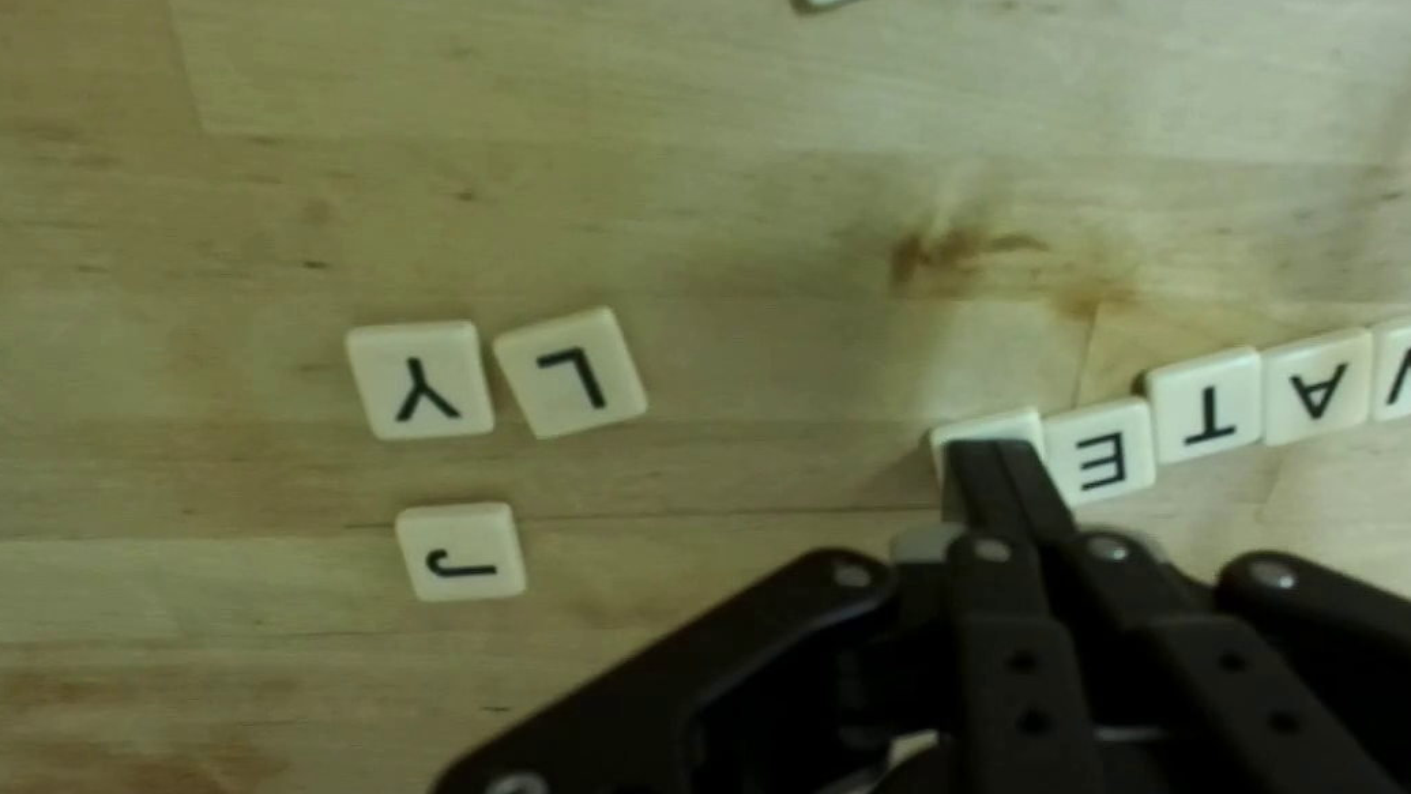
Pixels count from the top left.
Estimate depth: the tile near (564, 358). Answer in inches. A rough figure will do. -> Close to 6 in.
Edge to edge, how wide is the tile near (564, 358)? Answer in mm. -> About 19 mm.
